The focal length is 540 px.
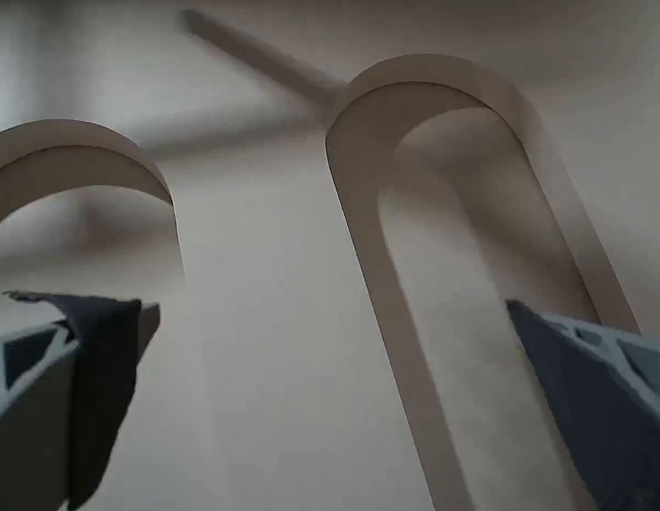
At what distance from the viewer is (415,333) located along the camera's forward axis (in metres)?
1.733

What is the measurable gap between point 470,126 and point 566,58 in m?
0.457

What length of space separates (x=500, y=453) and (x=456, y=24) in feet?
4.872

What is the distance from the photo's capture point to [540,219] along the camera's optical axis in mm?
1888

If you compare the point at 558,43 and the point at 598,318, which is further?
the point at 558,43

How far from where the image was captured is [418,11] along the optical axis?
188.1 centimetres

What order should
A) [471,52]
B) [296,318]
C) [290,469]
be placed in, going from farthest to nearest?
1. [471,52]
2. [296,318]
3. [290,469]

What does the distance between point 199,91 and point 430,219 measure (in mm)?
900

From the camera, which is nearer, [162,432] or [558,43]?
[162,432]

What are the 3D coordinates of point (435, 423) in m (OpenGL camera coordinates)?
(0.319, -0.515, -1.660)

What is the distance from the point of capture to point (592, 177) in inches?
68.80

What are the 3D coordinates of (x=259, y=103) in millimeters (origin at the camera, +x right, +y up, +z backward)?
(-233, 486, -1692)

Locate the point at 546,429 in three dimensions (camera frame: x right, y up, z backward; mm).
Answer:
(676, -555, -1683)

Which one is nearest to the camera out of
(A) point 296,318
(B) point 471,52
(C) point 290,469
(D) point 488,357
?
(C) point 290,469

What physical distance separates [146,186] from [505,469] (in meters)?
1.449

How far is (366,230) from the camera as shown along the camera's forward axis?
181.4 cm

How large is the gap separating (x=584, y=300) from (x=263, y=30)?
1.467 meters

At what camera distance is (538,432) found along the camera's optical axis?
1.680 metres

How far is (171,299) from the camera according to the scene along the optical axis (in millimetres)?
1671

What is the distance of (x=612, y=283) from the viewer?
1.679 meters

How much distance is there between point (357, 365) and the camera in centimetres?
149.7

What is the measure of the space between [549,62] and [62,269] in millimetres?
1860

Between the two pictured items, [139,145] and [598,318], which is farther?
[598,318]
